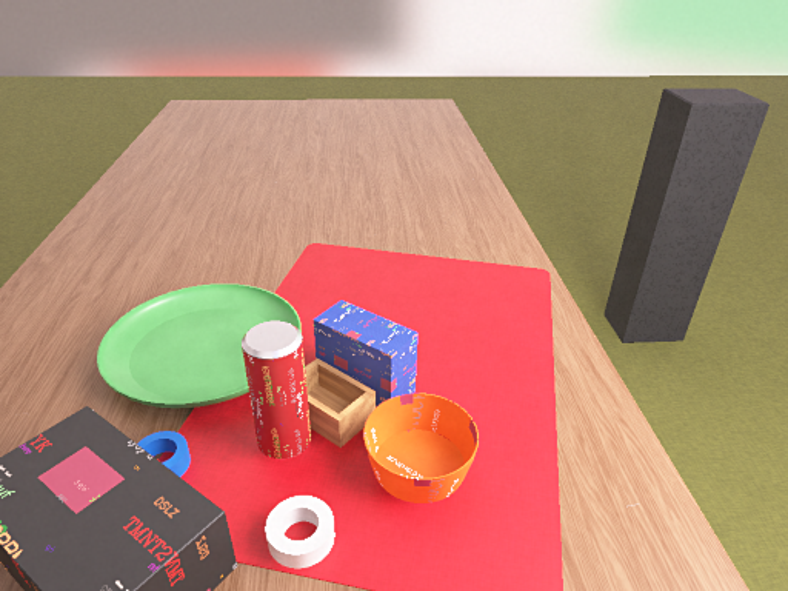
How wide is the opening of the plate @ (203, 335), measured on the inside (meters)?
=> 0.23
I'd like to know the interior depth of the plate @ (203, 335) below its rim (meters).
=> 0.02
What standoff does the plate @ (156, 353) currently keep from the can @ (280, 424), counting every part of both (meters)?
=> 0.04
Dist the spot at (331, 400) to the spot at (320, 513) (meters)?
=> 0.15
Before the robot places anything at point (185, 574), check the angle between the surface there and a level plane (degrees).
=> 90
